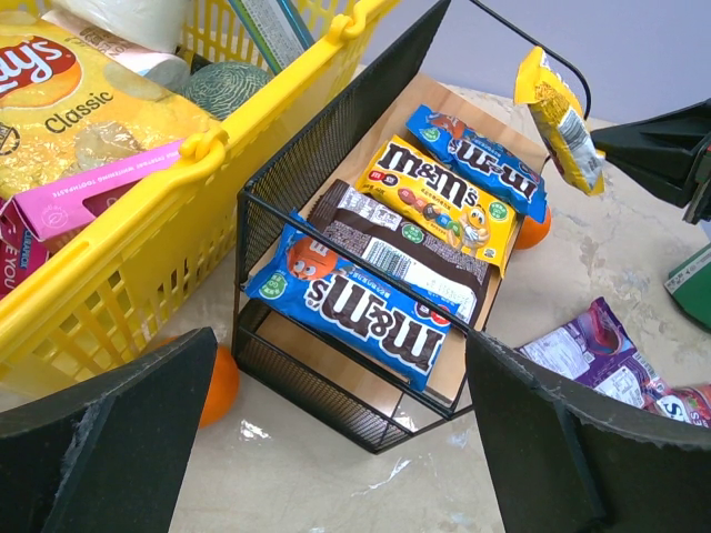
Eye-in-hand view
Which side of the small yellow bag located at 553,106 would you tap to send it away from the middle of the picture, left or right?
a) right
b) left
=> b)
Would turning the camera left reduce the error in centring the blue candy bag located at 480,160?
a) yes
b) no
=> b)
